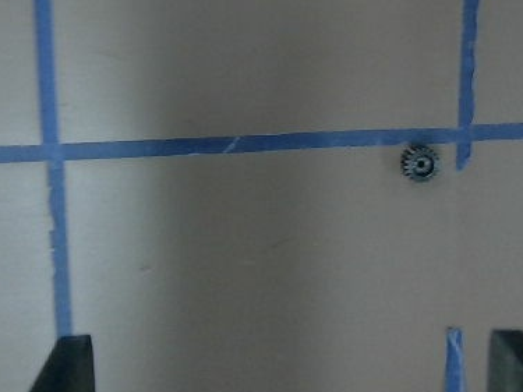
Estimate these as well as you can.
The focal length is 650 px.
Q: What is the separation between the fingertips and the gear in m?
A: Estimated at 0.248 m.
